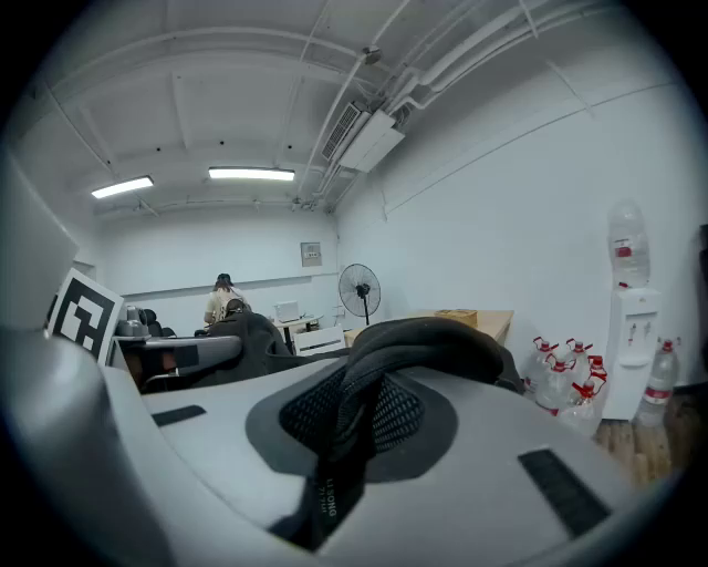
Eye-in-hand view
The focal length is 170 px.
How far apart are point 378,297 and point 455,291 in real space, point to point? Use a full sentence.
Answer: distance from point 378,297 to point 455,291 is roughly 112 cm
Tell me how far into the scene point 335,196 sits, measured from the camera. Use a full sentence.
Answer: Seen from the camera, point 335,196 lies at a depth of 364 cm.
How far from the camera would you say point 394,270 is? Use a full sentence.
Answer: Point 394,270 is at a depth of 247 cm.
